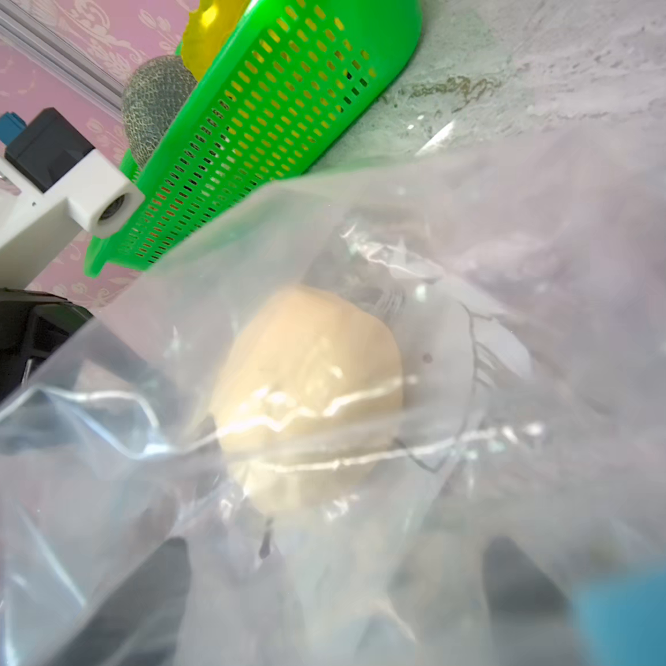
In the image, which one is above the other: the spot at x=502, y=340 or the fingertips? The spot at x=502, y=340.
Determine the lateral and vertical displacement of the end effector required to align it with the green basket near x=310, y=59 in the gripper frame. Left: 1.6cm, then up: 12.5cm.
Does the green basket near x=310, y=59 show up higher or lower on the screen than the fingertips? Higher.
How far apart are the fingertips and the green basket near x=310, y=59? Around 25.3cm.
